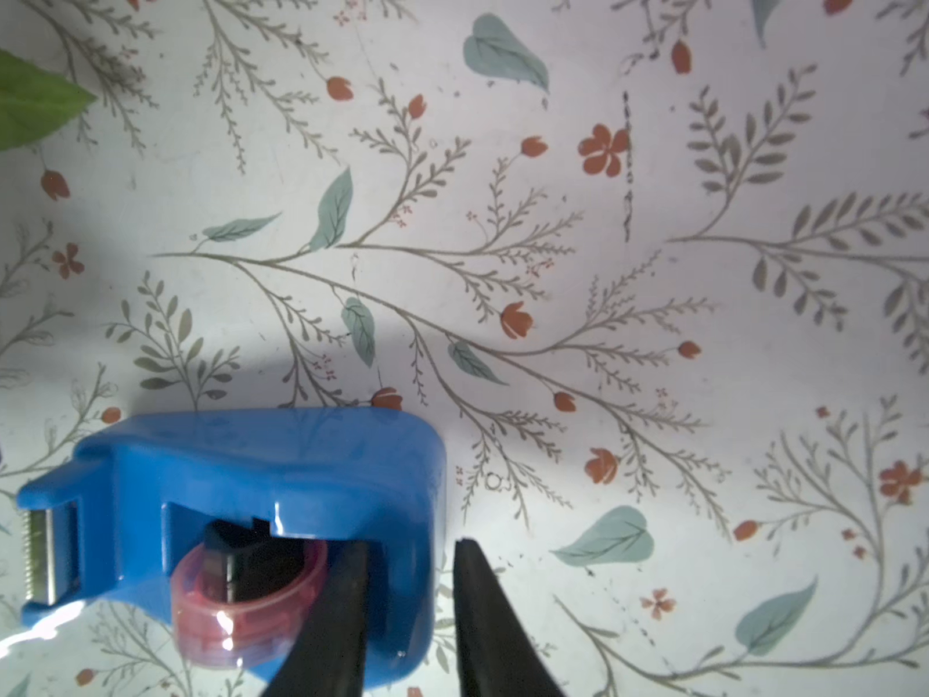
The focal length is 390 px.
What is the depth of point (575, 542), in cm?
13.8
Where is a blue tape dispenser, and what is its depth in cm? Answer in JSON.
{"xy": [185, 524], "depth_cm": 10.9}
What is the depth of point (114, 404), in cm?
14.7
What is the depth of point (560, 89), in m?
0.132
